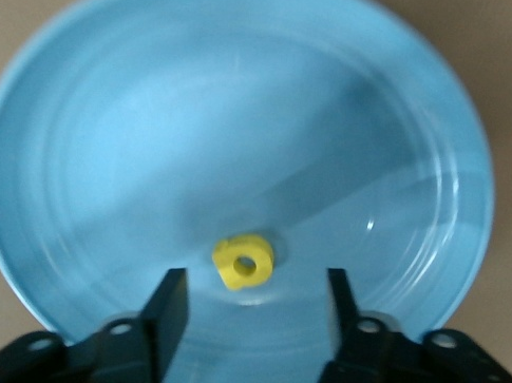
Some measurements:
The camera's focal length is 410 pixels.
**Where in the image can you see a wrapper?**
I don't see the wrapper anywhere in the frame.

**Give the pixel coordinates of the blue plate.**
(205, 108)

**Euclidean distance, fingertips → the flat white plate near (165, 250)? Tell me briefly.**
No flat white plate in view, so I can't say.

